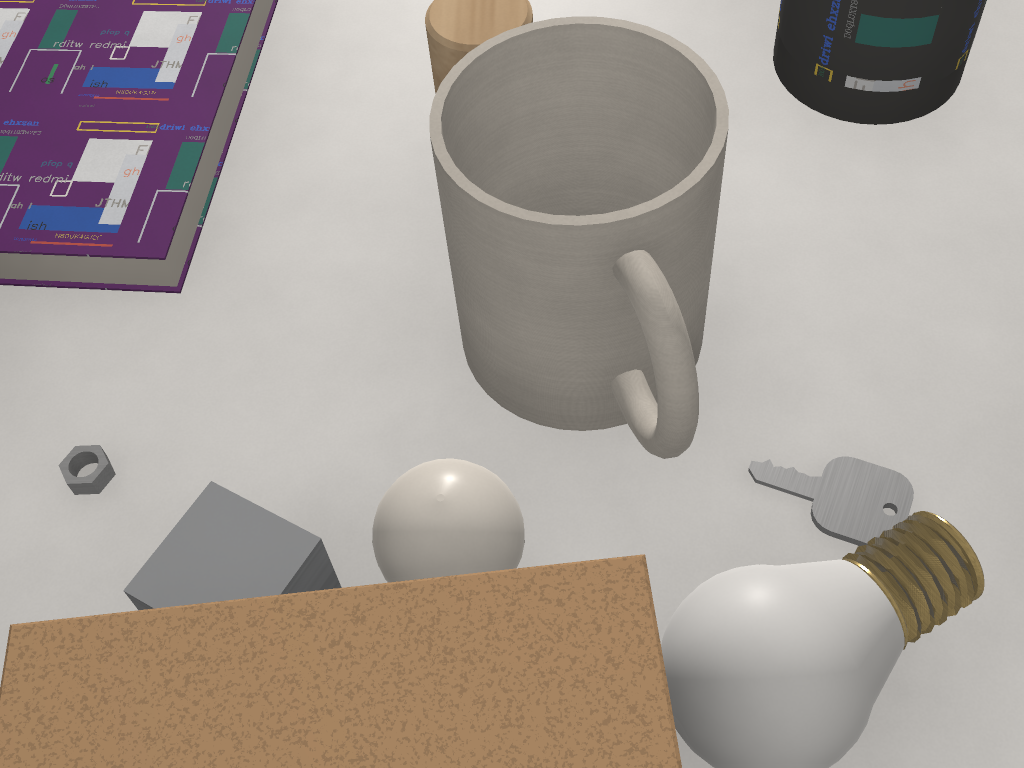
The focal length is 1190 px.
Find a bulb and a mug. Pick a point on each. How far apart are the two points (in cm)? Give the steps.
Bulb: at (808, 644), depth ≈ 25.8 cm
Mug: at (568, 275), depth ≈ 29.2 cm
Gap across the image ≈ 9.7 cm
Depth gap = 29.2 - 25.8 = 3.4 cm
Total distance = √(gap across the image² + depth gap²) = √(9.7² + 3.4²) = 10.3 cm
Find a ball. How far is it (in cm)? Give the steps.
Position in the image: (447, 523)
Opposite edges: (373, 525), (519, 509)
Size in the image = √((519 - 373)² + (525 - 509)²) = 147 px
Physical size ≈ 3.7 cm
Depth = focal length · physical size / size in the image = 1190 · 3.7 / 147 = 30.0 cm
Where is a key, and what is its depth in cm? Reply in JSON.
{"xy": [844, 496], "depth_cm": 33.0}
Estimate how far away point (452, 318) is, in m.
0.377
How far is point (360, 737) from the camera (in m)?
0.215
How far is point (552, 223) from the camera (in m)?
0.278
